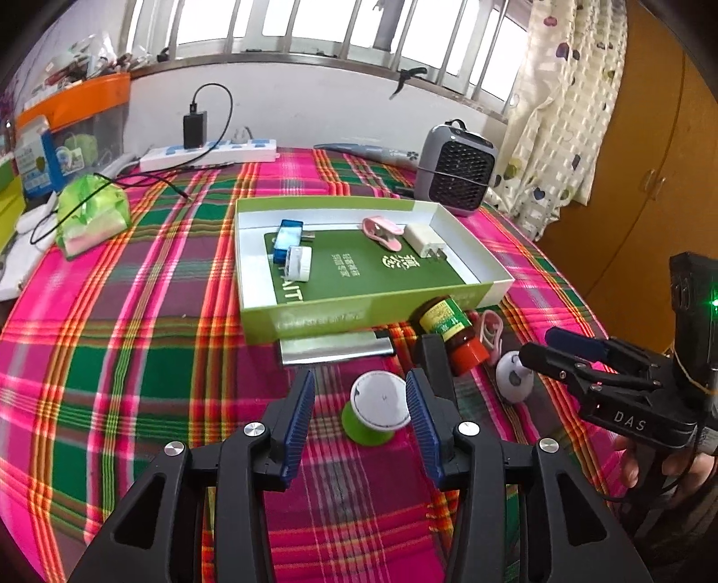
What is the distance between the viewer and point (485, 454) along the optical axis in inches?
2.49

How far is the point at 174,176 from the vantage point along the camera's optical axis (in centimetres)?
33.4

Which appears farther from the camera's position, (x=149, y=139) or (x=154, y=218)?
(x=149, y=139)

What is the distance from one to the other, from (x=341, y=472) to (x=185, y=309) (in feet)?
0.506

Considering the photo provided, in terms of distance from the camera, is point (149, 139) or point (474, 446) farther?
point (149, 139)

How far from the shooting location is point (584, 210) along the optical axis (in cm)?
74.8

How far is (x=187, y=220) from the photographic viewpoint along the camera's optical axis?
246 millimetres

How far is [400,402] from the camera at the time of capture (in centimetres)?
13.4

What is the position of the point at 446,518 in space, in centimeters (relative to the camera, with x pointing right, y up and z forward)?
(5.0, -12.0, 11.6)

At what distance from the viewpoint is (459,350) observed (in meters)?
0.178

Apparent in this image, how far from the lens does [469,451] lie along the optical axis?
6.9cm

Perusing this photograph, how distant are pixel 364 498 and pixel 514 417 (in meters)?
0.126

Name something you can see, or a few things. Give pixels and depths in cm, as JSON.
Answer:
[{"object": "blue USB stick", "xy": [287, 238], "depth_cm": 23.2}, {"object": "tray", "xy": [359, 310], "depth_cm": 18.1}, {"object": "green-based white-topped spool", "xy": [379, 411], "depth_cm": 12.8}, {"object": "flat silver case", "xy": [334, 350], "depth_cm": 17.5}, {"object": "small white jar", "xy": [299, 263], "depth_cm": 20.0}]

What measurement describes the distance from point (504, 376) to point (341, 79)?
0.692 m

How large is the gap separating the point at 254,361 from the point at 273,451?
102 mm

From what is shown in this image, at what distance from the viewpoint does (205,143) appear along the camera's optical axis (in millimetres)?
380

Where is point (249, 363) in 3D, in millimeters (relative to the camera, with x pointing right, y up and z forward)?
(-68, -37, 162)

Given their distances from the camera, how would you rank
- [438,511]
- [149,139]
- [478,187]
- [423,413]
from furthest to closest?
[149,139], [478,187], [438,511], [423,413]
